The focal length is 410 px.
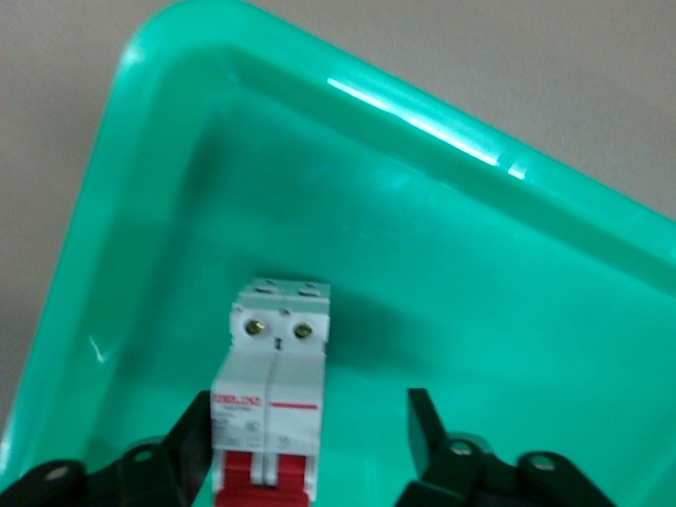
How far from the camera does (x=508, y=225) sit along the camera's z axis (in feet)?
0.59

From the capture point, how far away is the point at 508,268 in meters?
0.18

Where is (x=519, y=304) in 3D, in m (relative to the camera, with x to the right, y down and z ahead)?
(0.083, 0.023, 0.188)

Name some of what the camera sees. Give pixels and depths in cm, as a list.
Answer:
- tray floor (475,316): 19.0 cm
- breaker (270,400): 12.9 cm

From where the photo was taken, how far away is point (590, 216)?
0.15 m

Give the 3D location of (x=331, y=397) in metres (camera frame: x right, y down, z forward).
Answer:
(-0.005, 0.070, 0.200)

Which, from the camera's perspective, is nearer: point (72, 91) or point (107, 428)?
point (72, 91)

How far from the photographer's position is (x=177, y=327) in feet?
0.62

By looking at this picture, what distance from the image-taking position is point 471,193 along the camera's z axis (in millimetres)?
172

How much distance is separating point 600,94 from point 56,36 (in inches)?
8.63

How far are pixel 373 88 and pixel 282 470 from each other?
13.2 centimetres

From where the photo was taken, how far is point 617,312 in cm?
18.9

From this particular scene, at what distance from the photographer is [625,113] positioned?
168 millimetres

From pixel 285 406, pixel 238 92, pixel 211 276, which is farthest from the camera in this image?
pixel 211 276

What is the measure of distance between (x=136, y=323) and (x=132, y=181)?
0.233 ft

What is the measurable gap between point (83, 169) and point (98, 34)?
0.177 ft

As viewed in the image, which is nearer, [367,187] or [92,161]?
[92,161]

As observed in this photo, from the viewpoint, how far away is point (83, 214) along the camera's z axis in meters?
0.15
